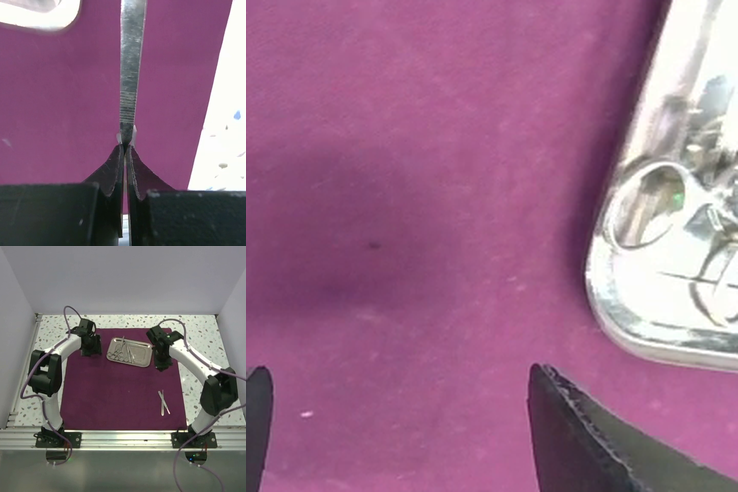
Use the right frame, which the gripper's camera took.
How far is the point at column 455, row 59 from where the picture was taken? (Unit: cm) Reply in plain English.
Looking through the camera, the point at column 455, row 59 is about 16.2 centimeters away.
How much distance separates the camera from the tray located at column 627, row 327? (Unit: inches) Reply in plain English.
Looking through the camera, the tray located at column 627, row 327 is about 7.7 inches away.
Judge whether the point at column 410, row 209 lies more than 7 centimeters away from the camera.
Yes.
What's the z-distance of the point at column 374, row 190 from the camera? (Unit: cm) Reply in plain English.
The point at column 374, row 190 is at a depth of 16.7 centimeters.
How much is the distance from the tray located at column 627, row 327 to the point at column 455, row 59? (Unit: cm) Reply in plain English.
The direct distance between the tray located at column 627, row 327 and the point at column 455, row 59 works out to 9.1 centimeters.
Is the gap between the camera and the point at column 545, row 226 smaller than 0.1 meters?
No.
